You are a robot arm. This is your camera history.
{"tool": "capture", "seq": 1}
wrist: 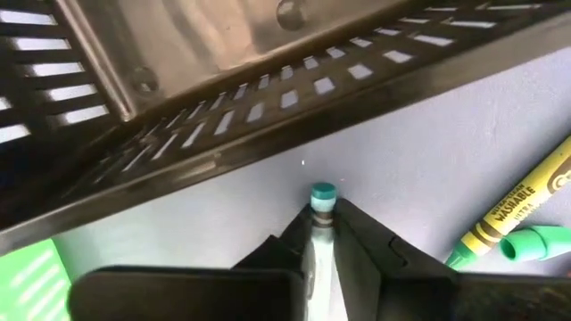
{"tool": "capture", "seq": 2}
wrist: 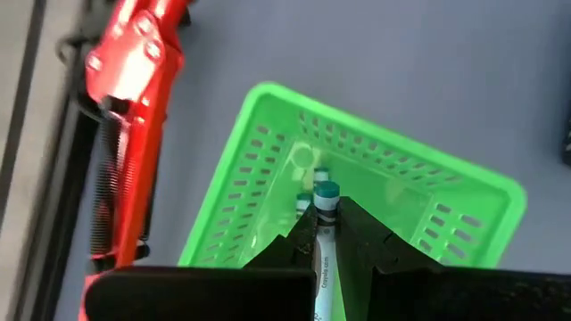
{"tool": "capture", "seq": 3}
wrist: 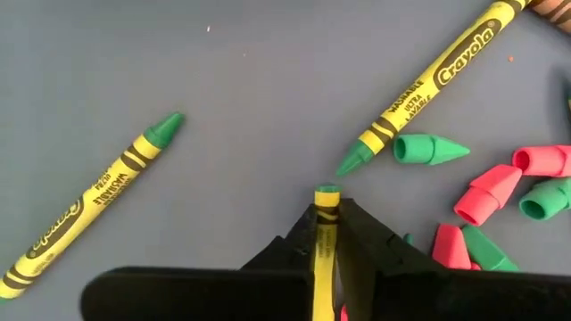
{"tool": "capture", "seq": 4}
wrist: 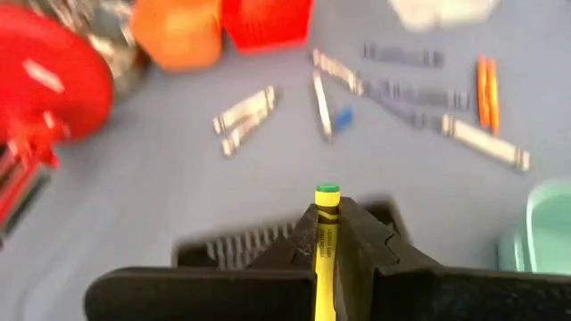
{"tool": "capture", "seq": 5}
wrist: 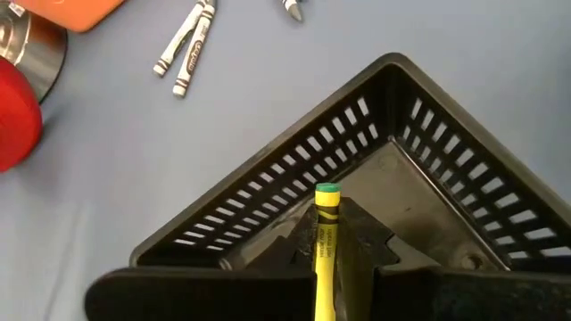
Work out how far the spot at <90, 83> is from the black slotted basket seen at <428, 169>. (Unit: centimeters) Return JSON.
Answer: {"result_cm": 30.1}
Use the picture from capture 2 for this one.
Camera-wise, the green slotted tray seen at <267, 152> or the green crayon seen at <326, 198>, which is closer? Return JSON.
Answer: {"result": "green crayon"}
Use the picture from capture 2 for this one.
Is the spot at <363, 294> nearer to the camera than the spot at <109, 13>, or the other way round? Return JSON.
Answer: {"result": "spot at <363, 294>"}
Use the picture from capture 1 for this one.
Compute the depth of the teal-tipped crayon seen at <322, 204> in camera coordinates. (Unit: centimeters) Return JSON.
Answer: {"result_cm": 10.0}
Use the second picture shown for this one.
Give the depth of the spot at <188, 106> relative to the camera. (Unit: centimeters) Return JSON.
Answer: {"result_cm": 19.5}
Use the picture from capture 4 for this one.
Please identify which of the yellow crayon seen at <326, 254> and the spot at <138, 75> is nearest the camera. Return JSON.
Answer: {"result": "yellow crayon seen at <326, 254>"}
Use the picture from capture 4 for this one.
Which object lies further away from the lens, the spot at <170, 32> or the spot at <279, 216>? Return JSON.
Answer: {"result": "spot at <170, 32>"}
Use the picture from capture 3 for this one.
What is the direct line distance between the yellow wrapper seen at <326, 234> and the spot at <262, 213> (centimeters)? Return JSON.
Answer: {"result_cm": 2.5}
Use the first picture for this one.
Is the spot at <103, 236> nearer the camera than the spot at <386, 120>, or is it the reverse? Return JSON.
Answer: {"result": "spot at <386, 120>"}
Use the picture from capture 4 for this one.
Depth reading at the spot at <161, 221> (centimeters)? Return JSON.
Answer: {"result_cm": 26.8}
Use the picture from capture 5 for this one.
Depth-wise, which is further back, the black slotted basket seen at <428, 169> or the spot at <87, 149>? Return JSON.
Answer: {"result": "spot at <87, 149>"}
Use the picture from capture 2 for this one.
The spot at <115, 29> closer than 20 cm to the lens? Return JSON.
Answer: {"result": true}
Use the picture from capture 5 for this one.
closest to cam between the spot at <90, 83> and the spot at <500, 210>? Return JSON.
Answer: {"result": "spot at <500, 210>"}
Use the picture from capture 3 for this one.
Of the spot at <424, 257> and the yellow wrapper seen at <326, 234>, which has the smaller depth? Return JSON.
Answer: {"result": "spot at <424, 257>"}
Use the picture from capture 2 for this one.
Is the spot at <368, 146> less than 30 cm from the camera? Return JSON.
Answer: {"result": true}
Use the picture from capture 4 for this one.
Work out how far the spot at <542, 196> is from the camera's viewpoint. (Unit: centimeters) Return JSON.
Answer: {"result_cm": 18.2}
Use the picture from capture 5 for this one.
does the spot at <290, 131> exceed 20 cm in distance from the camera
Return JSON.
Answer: {"result": false}
